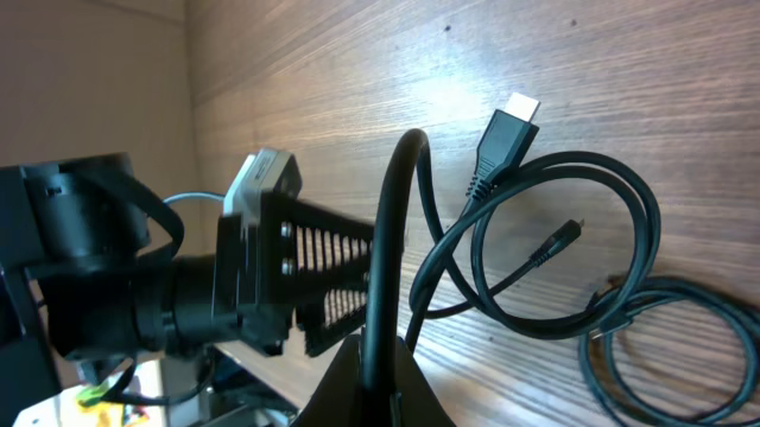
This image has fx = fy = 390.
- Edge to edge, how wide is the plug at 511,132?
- 20 mm
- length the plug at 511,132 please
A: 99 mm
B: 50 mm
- B: 50 mm
